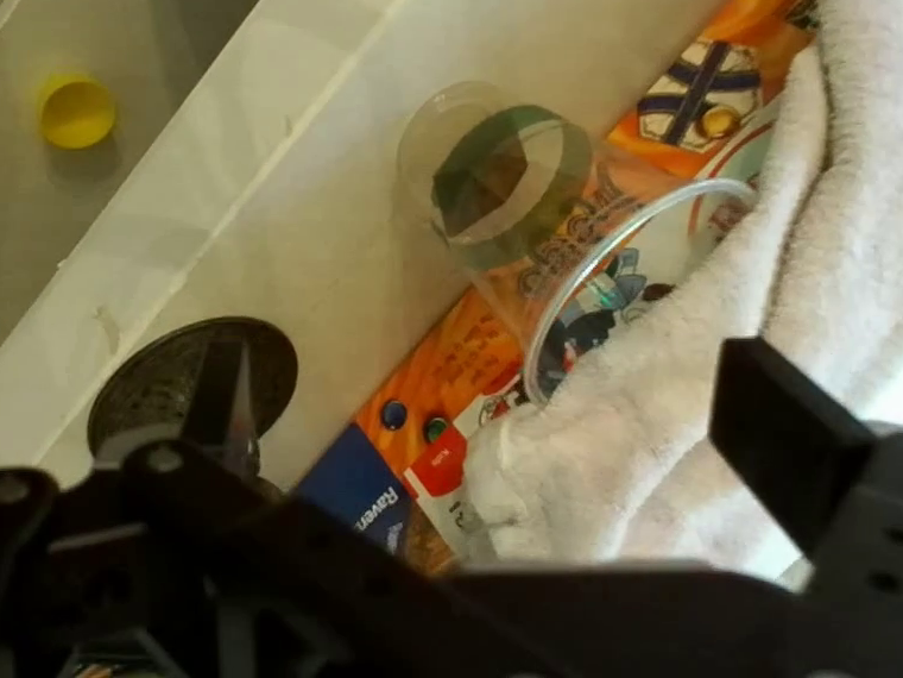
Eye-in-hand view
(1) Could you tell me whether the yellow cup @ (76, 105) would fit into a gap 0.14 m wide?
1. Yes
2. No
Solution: 1
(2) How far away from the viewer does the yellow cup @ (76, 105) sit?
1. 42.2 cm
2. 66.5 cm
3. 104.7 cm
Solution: 2
